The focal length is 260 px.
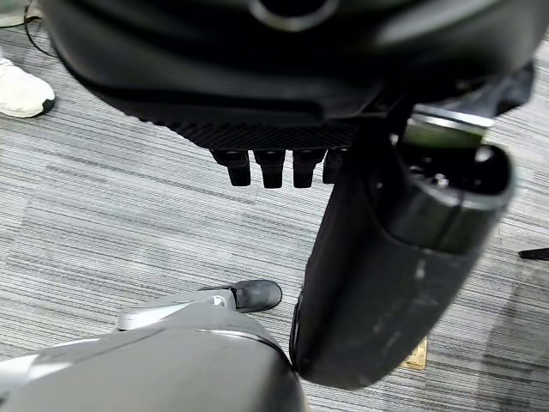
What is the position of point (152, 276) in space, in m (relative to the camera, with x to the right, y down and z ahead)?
(-0.294, 0.132, 0.568)

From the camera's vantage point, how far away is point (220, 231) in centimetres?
60.7

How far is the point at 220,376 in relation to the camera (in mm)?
92

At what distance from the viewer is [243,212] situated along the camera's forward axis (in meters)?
0.623

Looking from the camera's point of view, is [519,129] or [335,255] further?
[519,129]

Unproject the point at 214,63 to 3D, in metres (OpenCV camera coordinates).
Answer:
(-0.012, -0.025, 0.043)

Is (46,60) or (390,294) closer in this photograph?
(390,294)

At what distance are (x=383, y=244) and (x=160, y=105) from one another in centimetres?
5.3

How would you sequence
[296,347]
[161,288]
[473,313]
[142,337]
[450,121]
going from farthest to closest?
1. [473,313]
2. [161,288]
3. [142,337]
4. [296,347]
5. [450,121]

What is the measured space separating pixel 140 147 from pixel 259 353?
2.180 ft

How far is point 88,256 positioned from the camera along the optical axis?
56.3cm

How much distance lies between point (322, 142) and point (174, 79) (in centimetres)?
4.4

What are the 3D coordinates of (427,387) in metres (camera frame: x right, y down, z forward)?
(0.312, 0.380, 0.578)

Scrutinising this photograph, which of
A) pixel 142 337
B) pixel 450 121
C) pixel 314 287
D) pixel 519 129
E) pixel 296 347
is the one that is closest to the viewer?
pixel 450 121

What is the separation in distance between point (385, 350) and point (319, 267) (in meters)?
0.025

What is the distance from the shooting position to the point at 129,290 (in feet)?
1.828

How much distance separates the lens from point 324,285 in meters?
0.066

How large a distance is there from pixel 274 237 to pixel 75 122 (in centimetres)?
55.5

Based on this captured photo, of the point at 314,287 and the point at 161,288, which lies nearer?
the point at 314,287

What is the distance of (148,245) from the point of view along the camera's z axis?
0.582 meters

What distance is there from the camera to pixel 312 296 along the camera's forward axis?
0.242 ft

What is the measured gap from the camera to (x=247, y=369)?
0.327 feet

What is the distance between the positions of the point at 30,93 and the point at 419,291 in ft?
2.951
